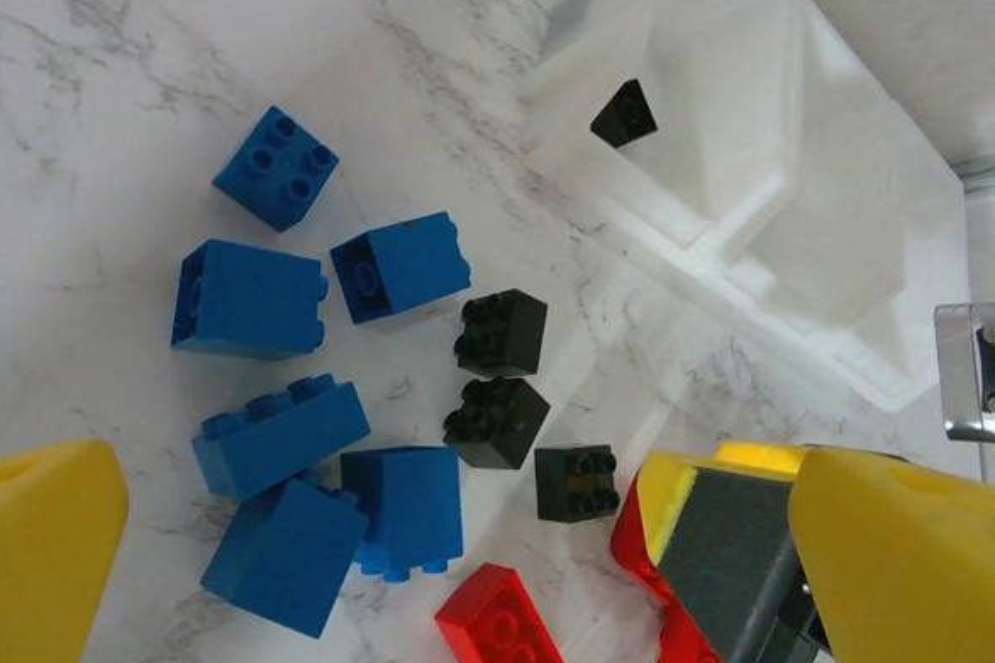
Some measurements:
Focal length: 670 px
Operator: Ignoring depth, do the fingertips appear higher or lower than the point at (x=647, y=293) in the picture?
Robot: Lower.
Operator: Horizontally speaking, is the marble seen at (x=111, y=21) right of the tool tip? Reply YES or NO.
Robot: NO.
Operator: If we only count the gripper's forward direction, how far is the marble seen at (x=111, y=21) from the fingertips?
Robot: Around 0.172 meters.
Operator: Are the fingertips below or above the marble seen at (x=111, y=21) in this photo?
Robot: Below.
